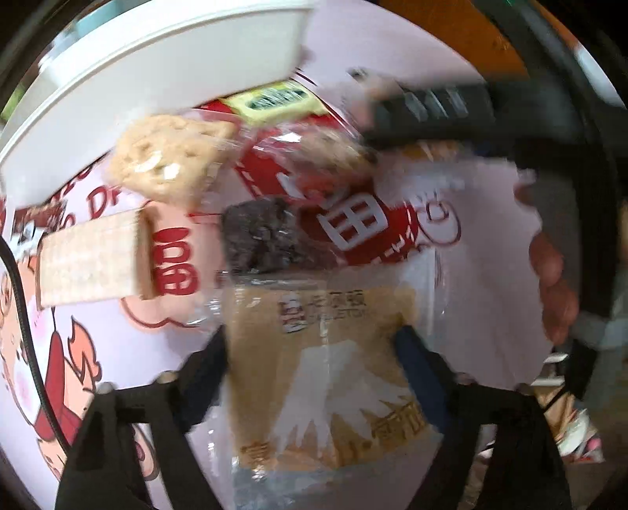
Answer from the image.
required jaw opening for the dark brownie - 4 centimeters
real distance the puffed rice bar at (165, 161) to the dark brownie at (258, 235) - 7 centimeters
